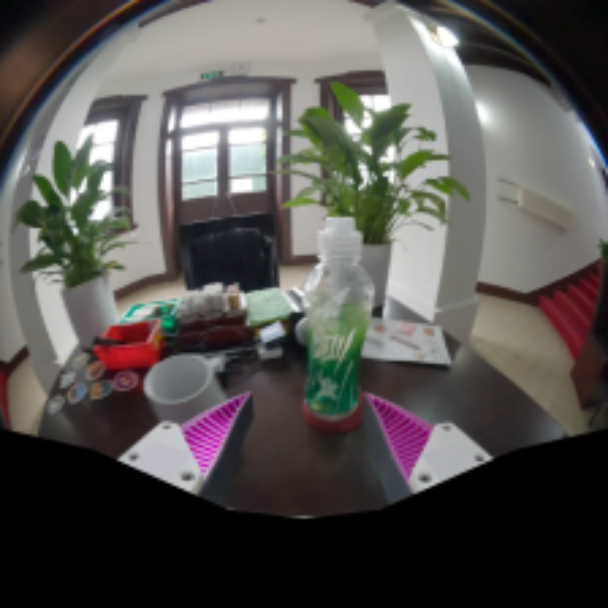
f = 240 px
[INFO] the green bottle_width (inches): 2.1
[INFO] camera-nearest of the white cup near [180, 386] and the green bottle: green bottle
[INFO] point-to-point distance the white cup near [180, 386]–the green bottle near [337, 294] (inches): 8.8
